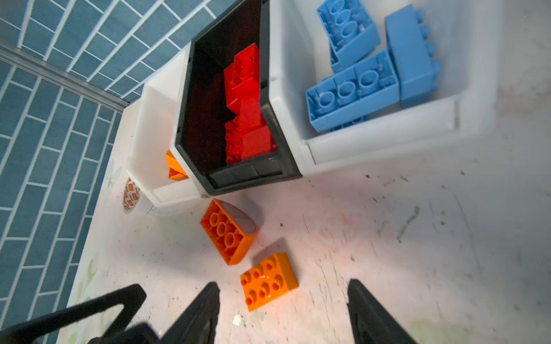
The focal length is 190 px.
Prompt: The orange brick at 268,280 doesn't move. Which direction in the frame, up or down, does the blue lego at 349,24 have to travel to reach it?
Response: down

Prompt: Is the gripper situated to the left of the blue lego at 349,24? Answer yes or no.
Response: yes

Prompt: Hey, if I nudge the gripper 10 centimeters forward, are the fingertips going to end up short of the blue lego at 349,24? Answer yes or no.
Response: yes

